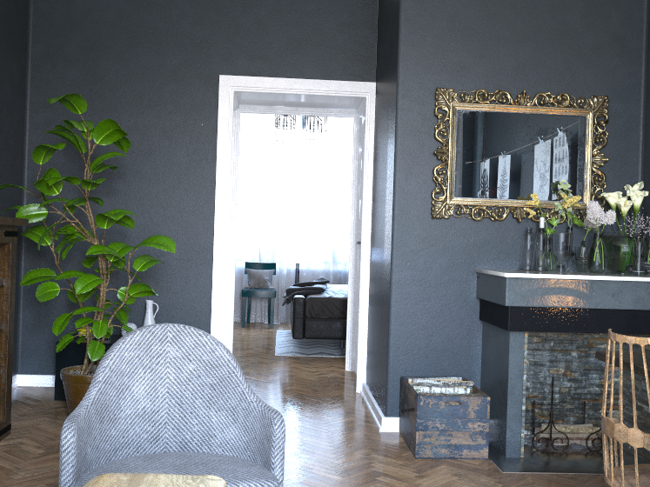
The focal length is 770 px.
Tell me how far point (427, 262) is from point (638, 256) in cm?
116

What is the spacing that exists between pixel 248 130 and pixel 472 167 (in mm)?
5978

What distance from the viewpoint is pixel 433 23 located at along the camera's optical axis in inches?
179

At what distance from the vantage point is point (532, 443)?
165 inches

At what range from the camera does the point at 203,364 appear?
2534 mm

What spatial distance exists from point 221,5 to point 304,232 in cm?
487

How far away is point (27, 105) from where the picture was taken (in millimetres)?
5537

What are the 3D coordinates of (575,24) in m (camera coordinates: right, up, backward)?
(1.50, 1.31, -4.59)

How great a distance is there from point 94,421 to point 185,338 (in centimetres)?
39

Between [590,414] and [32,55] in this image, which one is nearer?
[590,414]

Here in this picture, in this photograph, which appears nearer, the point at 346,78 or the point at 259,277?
the point at 346,78

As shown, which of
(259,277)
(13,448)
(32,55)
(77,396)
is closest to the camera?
(13,448)

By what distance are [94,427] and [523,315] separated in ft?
7.88

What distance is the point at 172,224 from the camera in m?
5.60

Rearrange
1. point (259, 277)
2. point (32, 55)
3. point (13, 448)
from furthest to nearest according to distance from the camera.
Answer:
point (259, 277) > point (32, 55) > point (13, 448)

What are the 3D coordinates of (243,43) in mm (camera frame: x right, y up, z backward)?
(-595, 1453, -5617)

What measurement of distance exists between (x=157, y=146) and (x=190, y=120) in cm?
31

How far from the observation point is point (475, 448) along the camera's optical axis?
13.0 feet

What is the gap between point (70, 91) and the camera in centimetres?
555

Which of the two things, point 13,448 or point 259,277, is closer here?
point 13,448

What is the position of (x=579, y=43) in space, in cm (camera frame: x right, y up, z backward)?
(153, 120, -460)

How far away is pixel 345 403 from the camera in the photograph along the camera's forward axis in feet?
17.3

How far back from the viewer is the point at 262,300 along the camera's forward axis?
10.1 meters
